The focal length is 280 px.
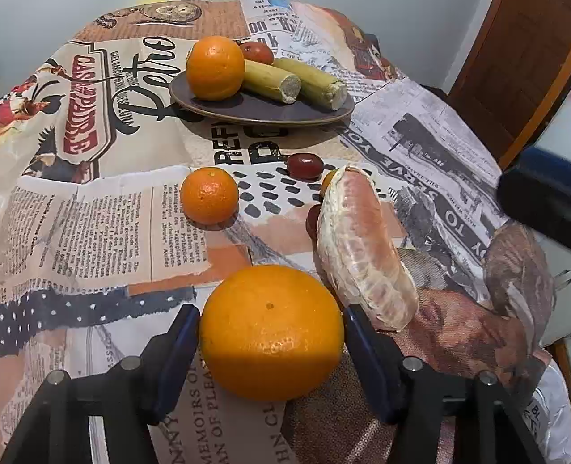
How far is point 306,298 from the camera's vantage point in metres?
0.104

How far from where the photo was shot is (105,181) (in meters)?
0.181

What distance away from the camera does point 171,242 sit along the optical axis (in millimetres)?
159

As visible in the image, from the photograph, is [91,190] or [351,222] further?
[91,190]

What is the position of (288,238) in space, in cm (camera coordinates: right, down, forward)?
(0.2, 0.4, 17.8)

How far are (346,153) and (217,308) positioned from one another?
18.9cm

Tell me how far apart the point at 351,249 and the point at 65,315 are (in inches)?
6.50

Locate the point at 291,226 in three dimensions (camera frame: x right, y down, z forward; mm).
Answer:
(4, -4, 184)

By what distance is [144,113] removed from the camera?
229 millimetres

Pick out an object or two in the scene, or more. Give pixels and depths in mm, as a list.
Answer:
- large orange [271, 331]: 93 mm
- worktop [102, 237]: 154 mm

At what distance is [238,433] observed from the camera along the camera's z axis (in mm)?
97

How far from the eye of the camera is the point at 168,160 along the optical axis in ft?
0.656

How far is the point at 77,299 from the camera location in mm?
124

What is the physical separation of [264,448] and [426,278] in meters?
0.151

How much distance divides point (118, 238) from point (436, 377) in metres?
0.184

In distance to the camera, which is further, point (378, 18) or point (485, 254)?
point (378, 18)

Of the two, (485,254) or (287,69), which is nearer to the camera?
(485,254)

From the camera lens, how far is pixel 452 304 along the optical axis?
16.5cm
